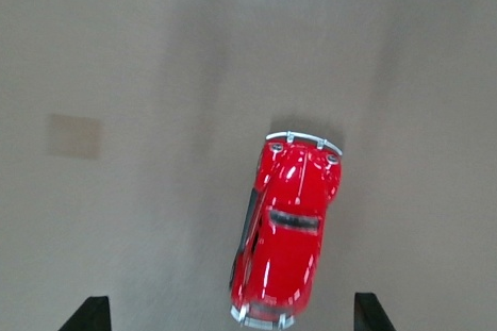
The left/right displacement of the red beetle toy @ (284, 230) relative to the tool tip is 0.022 m right.
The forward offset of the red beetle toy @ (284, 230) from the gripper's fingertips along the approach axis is 0.044 m.
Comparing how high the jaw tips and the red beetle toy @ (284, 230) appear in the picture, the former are lower.
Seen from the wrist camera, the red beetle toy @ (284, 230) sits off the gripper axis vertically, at 0.017 m up.
